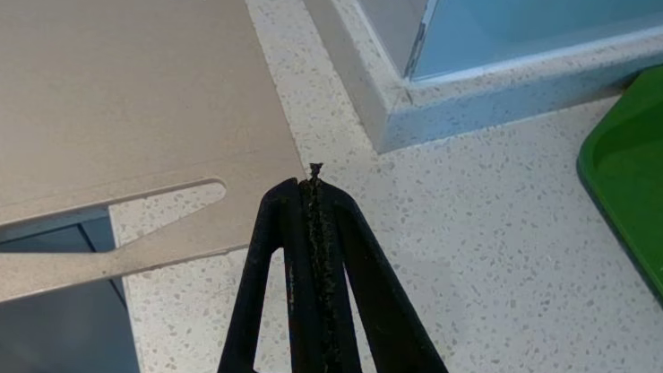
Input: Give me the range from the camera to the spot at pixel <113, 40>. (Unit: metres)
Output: 0.390
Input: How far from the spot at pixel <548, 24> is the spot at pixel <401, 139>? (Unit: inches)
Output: 3.9
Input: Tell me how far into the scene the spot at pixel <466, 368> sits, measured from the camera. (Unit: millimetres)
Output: 303
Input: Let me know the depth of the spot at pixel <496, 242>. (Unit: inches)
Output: 13.7
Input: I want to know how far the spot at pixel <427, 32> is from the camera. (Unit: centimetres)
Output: 31.2
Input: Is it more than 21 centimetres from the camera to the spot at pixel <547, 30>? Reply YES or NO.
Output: YES
